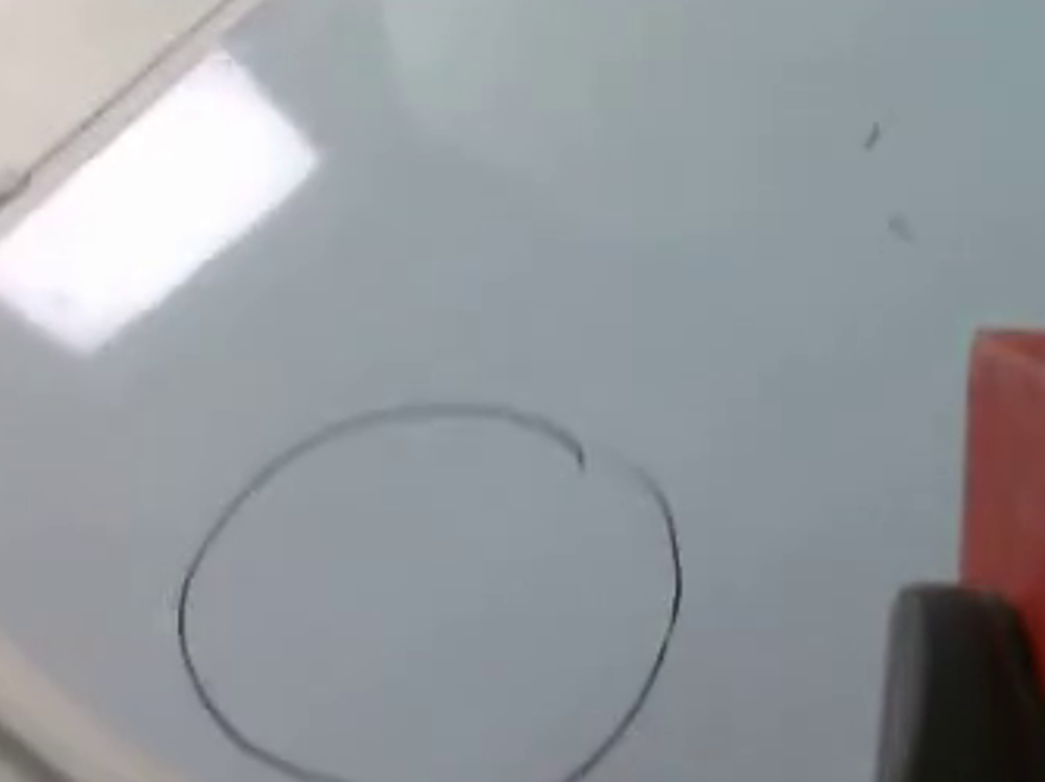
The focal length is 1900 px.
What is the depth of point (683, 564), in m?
0.519
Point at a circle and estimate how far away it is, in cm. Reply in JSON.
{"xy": [427, 611], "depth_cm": 51.5}
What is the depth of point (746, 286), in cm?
57.0
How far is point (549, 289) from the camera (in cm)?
57.3
